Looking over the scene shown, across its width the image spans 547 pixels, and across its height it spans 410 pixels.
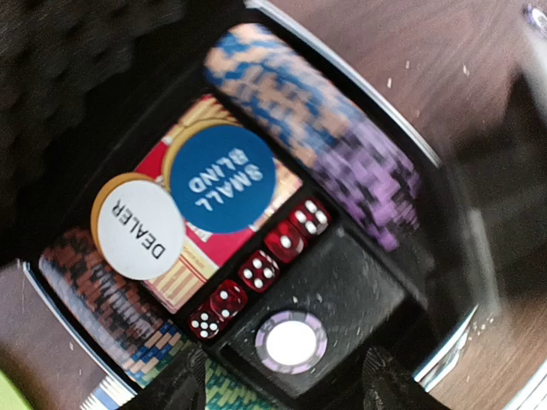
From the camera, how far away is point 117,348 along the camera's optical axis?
0.362 ft

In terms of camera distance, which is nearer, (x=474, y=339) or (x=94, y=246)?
(x=94, y=246)

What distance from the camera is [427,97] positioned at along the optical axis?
6.23 inches

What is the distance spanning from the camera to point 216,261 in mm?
134

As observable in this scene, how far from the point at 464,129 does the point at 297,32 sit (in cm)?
12.4

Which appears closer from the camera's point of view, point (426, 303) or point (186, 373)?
point (186, 373)

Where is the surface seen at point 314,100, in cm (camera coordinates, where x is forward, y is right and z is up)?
(11.5, 1.4, 4.8)

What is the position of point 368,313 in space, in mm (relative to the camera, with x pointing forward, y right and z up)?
(147, 49, -55)

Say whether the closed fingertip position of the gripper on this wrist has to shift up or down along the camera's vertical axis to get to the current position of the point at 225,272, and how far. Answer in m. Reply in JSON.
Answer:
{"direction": "up", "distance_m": 0.024}

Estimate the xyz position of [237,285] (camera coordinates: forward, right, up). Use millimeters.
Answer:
(139, -22, -36)

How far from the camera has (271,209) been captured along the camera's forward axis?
13.4 centimetres

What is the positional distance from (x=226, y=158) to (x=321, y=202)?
0.168ft

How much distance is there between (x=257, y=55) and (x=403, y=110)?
0.095m

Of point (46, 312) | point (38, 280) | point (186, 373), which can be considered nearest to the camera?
point (186, 373)

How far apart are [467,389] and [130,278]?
24.1cm

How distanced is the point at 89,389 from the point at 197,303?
0.444 ft

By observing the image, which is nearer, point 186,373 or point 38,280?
point 186,373

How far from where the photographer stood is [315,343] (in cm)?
14.2

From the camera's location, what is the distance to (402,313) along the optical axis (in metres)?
0.149

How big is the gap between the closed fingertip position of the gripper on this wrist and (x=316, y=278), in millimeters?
58

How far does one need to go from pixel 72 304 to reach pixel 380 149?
0.163 m

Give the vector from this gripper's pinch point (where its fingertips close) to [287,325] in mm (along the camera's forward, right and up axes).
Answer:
(47, 2, -4)

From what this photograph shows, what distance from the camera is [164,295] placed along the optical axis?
130 mm

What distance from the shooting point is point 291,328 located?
140 millimetres

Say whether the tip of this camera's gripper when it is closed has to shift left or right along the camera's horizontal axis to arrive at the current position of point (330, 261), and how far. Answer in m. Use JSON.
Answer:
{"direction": "right", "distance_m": 0.025}

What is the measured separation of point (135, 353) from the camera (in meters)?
0.111

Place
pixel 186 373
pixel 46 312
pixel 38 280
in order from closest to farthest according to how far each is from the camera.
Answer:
pixel 186 373
pixel 38 280
pixel 46 312
